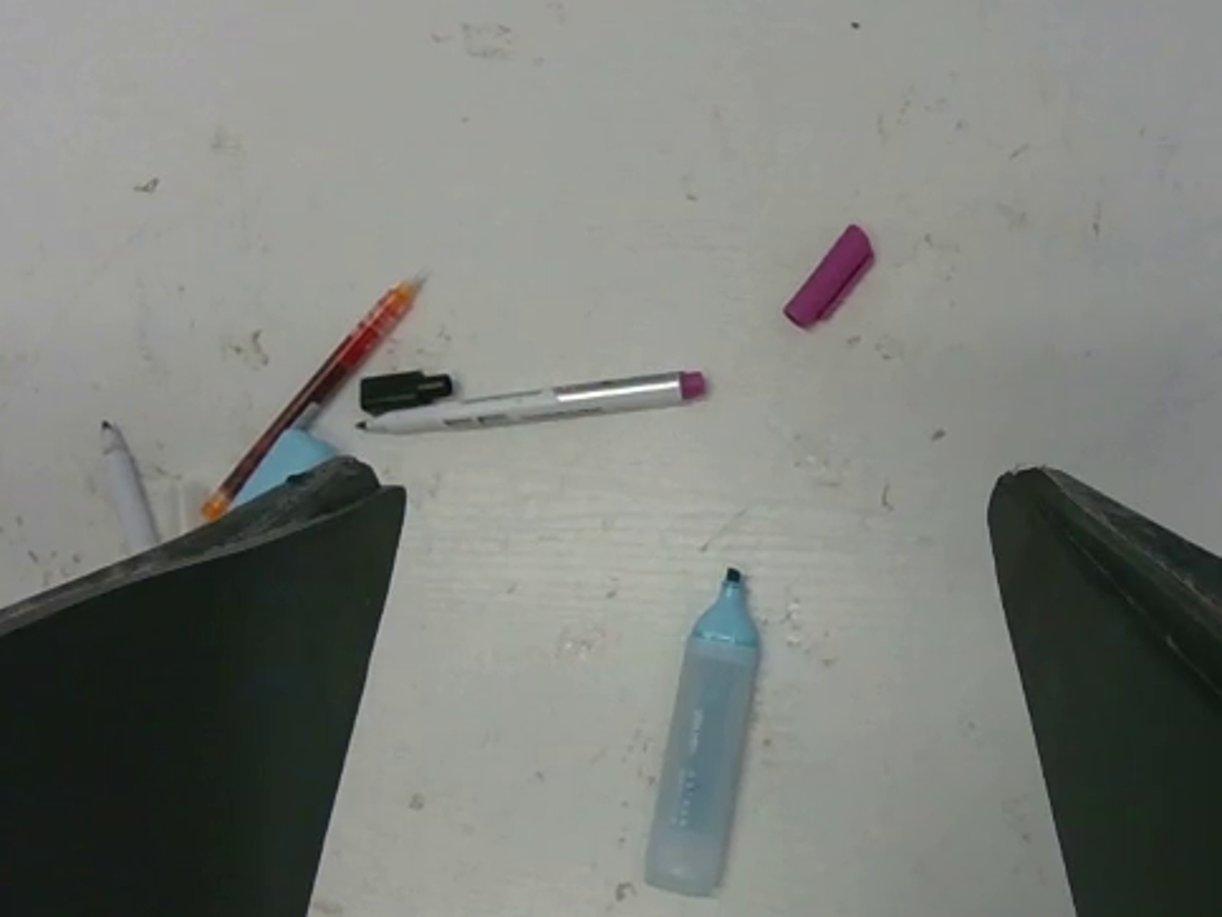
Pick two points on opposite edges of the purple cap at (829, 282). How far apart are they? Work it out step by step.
Real size ≈ 4.1 cm
Endpoints: (796, 325), (865, 238)
Size in the image = √((865 - 796)² + (325 - 238)²) = 111 px
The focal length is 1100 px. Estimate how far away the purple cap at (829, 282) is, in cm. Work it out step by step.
Depth = focal length × real size / size in the image = 1100 × 4.1 / 111 = 40.6 cm
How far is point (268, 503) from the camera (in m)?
0.119
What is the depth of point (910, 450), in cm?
38.7
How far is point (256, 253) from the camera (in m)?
0.452
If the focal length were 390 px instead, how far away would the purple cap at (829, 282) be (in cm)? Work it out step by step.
Depth = focal length × real size / size in the image = 390 × 4.1 / 111 = 14.4 cm
